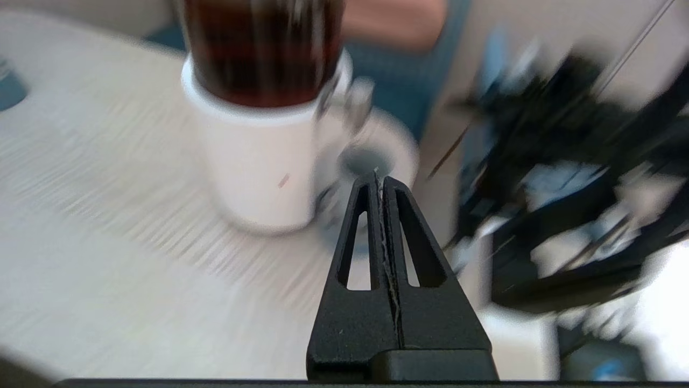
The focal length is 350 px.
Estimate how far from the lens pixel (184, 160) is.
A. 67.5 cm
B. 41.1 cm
A
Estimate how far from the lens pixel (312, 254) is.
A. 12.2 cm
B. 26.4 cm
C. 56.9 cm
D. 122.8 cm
C
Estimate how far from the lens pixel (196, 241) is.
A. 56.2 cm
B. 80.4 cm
A
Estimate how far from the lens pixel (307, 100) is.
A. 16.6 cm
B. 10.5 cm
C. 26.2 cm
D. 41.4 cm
D
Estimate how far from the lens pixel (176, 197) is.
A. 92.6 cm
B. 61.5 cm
B
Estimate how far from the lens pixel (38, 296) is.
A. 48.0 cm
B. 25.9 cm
A
